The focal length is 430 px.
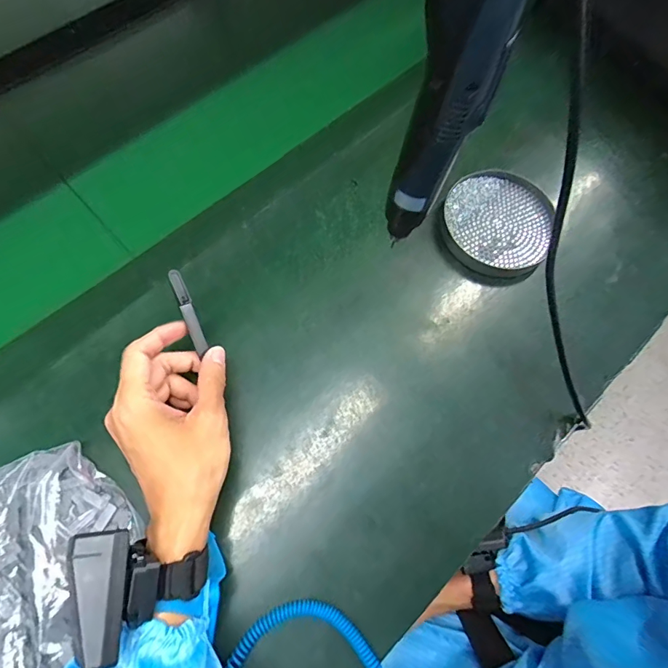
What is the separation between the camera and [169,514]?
0.286m

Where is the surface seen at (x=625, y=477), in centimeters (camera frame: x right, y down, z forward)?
(75.3, 37.1, 112.3)

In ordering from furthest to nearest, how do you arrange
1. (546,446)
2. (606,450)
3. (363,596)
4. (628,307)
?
1. (606,450)
2. (628,307)
3. (546,446)
4. (363,596)

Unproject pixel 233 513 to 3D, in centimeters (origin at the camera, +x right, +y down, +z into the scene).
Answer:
(-7.9, 14.2, 34.3)

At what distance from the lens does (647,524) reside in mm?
399

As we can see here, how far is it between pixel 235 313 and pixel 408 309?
16.3 cm

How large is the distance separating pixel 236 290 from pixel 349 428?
0.165m

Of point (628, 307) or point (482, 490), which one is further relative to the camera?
point (628, 307)

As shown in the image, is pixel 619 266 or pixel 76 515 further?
pixel 619 266

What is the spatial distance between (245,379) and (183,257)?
0.137m

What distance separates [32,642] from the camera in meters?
0.288

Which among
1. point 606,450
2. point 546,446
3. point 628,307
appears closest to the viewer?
point 546,446

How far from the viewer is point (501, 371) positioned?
1.317ft

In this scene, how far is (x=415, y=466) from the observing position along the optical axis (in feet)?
1.187

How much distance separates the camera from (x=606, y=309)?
42.9cm

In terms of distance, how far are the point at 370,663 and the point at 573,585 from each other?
21.2cm

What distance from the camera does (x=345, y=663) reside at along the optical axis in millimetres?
314

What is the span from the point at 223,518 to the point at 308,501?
0.221 ft

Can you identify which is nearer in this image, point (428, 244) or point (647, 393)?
point (428, 244)

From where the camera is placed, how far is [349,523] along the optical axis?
34.6 cm

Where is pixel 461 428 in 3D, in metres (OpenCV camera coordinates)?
(0.112, 0.083, 0.380)

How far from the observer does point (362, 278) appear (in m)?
0.425

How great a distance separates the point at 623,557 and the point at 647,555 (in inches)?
1.05
